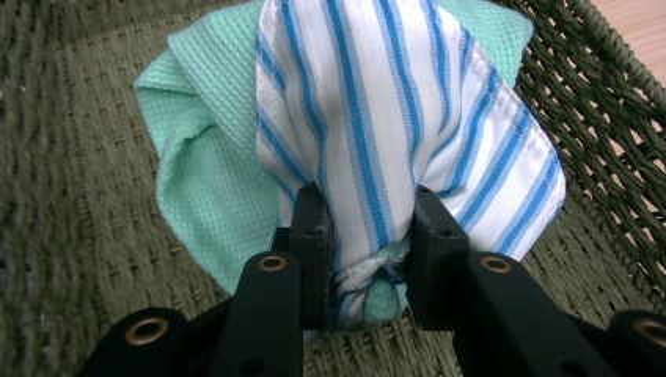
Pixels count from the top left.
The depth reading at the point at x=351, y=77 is 9cm.
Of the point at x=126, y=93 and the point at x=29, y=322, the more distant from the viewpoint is the point at x=126, y=93.
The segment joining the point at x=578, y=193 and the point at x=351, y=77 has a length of 17cm.
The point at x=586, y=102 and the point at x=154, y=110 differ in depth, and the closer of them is the point at x=154, y=110.
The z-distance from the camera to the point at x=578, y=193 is 19cm.
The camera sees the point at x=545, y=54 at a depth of 17cm.
